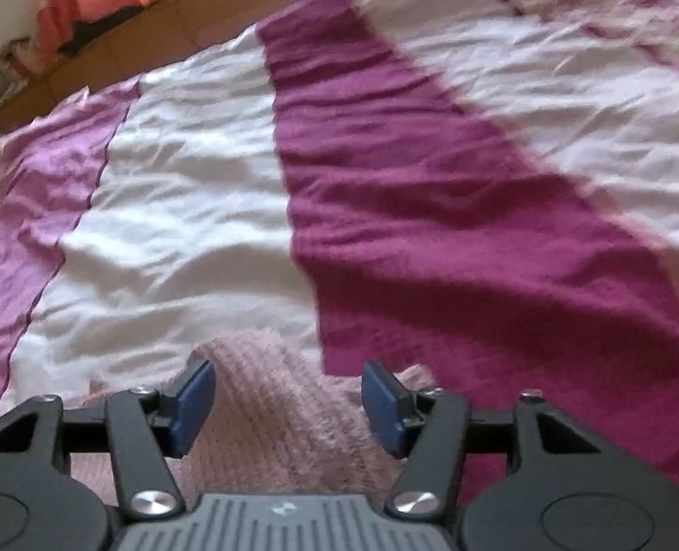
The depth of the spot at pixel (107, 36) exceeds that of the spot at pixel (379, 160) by one thousand three hundred fifty-one millimetres.
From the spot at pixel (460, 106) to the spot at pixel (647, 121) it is one hundred seventy-three millimetres.
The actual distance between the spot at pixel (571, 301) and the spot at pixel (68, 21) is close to two thousand four hundred eighty-six millimetres.
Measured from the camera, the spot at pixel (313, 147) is four hundred millimetres away.
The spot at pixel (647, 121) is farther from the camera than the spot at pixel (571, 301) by eighty millimetres.
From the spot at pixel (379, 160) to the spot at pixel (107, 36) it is two thousand fifty-two millimetres.
